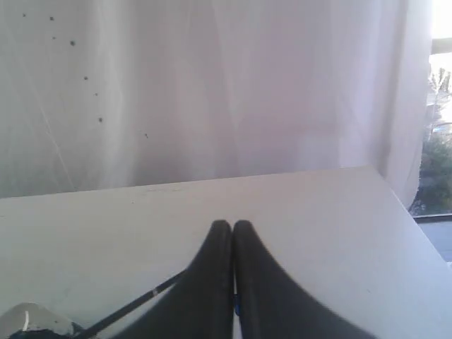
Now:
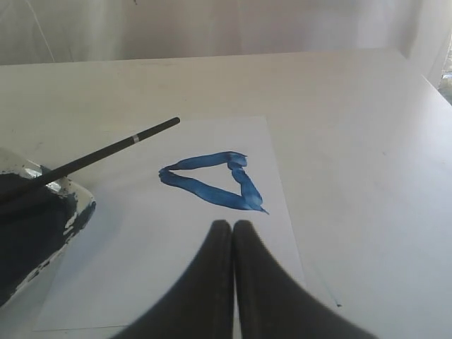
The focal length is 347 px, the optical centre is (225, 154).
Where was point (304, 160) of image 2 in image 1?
hidden
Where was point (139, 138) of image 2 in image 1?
[157, 291]
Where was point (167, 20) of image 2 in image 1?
[173, 148]
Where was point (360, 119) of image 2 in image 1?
[347, 254]
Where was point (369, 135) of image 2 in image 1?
[355, 273]
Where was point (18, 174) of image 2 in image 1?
[52, 330]
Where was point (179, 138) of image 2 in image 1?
hidden
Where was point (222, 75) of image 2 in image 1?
[224, 202]
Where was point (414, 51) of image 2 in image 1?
[391, 166]
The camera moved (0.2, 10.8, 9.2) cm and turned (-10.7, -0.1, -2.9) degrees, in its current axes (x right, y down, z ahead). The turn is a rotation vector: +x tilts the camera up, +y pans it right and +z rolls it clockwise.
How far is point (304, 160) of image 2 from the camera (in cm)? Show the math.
Match in image 1: hidden, so can't triangulate
Depth by eye ≈ 40.8 cm
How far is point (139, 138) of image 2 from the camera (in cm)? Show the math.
Match in image 1: (157, 291)
Lens distortion: small
Without the rotation = (157, 291) rotated by (10.7, 0.1, 2.9) degrees = (156, 217)
Shift in y = 217 - 138 = 79 px
Pixels from centre = 217 - 154 = 63 px
Depth = (focal length × move down - pixels from centre × move ahead) / shift = (347 × 10.8 - 63 × 9.2) / 79 = (3747.6 - 579.6) / 79 = 3168 / 79 = 40.1 cm
